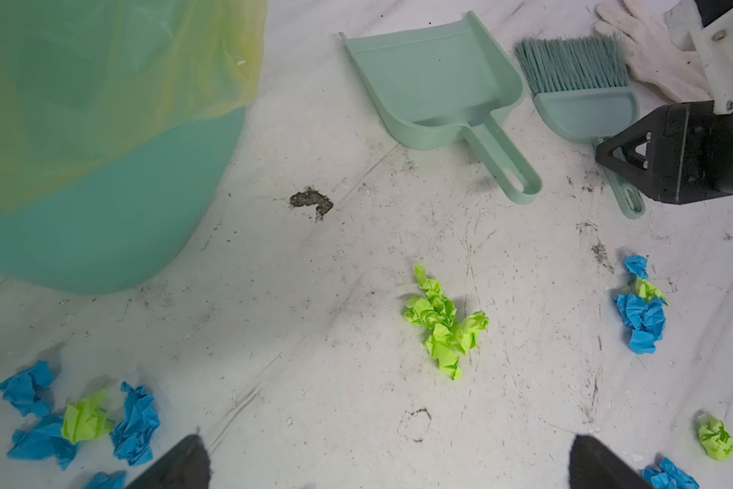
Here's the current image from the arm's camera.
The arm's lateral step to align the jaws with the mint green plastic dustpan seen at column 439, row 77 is 4.9 centimetres right.
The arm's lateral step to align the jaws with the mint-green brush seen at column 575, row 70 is 20.0 centimetres right.
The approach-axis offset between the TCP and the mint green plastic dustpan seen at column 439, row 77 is 31.6 centimetres.
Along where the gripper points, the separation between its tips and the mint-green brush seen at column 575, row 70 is 36.2 centimetres.
